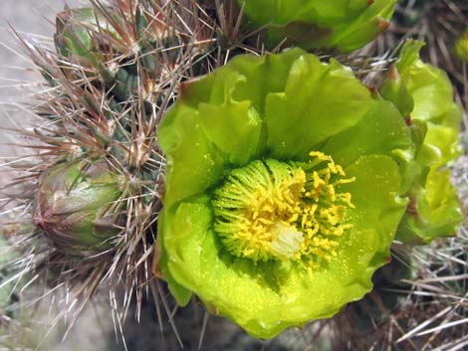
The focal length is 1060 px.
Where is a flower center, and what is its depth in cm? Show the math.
Pixel: (283, 210)
Edges: (215, 218), (351, 202)
Size in the image = √((351 - 215)² + (218 - 202)²) = 137 px
True size ≈ 2.7 cm
Depth = focal length × true size / size in the image = 1060 × 2.7 / 137 = 20.9 cm
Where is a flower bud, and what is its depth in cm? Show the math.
Pixel: (79, 207)
Edges: (79, 162), (79, 255)
Size in the image = 255 - 162 = 93 px
True size ≈ 1.7 cm
Depth = focal length × true size / size in the image = 1060 × 1.7 / 93 = 19.4 cm
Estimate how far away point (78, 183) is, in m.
0.200
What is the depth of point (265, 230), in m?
0.206
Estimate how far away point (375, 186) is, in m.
0.202
